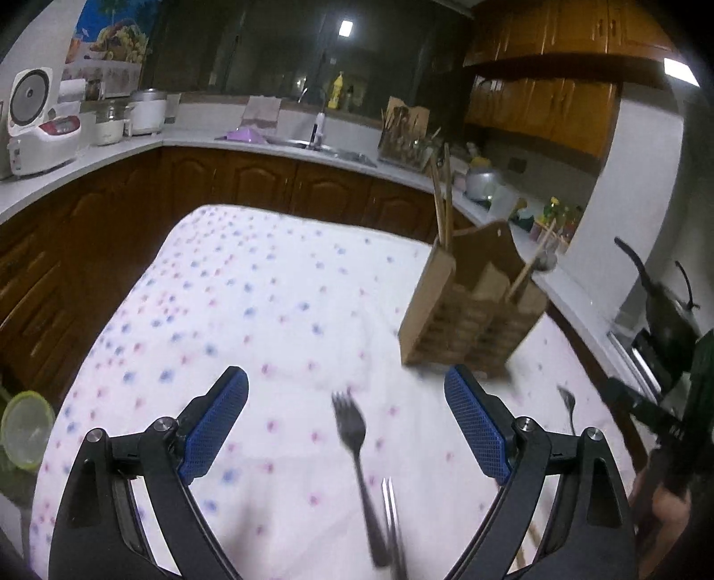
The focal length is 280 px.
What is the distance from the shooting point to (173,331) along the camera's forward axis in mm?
256

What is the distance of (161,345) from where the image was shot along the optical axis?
0.237m

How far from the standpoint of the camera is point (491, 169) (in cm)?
122.3

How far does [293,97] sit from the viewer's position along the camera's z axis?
1.460 m

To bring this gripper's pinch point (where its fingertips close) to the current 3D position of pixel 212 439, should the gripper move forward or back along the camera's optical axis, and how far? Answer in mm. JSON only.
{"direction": "back", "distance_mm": 58}

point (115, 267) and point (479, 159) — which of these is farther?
point (479, 159)

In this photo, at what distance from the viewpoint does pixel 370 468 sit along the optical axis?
0.656ft

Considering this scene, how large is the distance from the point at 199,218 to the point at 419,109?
1.524 metres

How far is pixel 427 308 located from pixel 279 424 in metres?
0.185

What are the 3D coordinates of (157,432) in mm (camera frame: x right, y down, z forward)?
(-55, 41, 60)

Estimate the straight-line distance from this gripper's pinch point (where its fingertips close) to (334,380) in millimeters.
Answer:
149

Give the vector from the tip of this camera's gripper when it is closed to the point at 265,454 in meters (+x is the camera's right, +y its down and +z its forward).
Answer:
(-0.063, 0.095, 0.058)

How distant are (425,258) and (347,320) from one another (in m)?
0.295

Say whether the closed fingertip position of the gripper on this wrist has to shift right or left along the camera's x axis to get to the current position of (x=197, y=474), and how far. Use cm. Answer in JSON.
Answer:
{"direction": "left", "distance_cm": 4.3}

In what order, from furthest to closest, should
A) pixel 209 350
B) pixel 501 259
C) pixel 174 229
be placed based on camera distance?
1. pixel 174 229
2. pixel 501 259
3. pixel 209 350

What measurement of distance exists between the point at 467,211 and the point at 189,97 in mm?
1826

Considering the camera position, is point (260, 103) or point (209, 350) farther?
point (260, 103)

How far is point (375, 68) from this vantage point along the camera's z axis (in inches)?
55.13

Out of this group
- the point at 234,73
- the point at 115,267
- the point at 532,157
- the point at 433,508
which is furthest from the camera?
the point at 234,73

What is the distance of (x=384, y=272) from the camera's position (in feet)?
1.561

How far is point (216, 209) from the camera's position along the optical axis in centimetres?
50.7

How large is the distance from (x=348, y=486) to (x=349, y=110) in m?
1.855

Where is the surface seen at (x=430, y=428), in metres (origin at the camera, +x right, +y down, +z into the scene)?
(0.089, 0.137, 0.246)

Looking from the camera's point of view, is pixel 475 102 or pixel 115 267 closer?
pixel 115 267

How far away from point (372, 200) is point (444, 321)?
1.102 metres

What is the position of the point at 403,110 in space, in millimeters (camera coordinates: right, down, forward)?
(345, -1057, 1319)

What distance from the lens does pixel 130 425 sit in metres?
0.160
